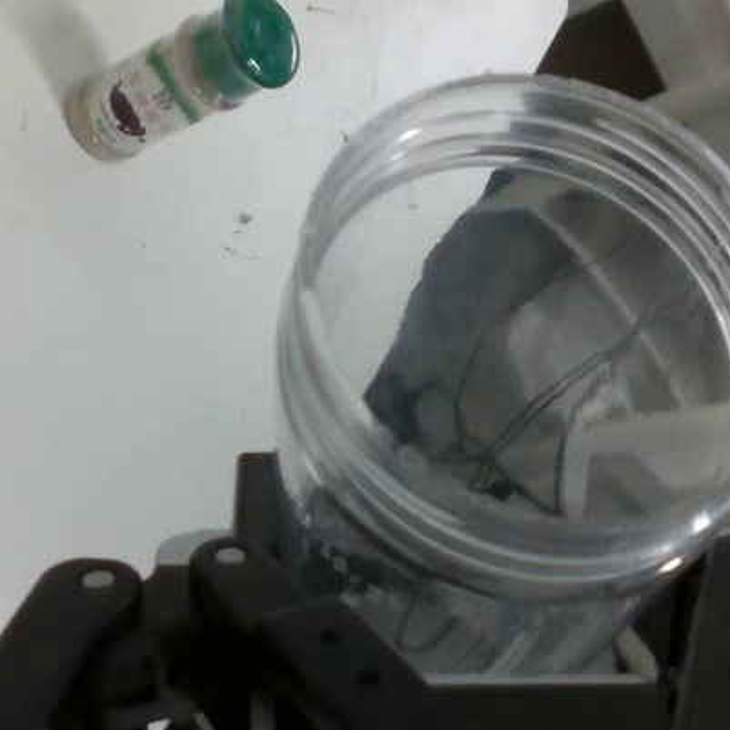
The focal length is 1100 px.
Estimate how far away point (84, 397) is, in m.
0.45
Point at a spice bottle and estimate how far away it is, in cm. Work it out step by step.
Position in the image: (232, 51)
Edges: (162, 38), (202, 118)
Span in the image = √((202 - 162)² + (118 - 38)²) = 89 px
Real span ≈ 3.3 cm
Distance from the camera = focal length · real span / span in the image = 1100 · 3.3 / 89 = 40.8 cm
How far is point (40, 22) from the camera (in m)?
0.47
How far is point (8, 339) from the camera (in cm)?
42.8
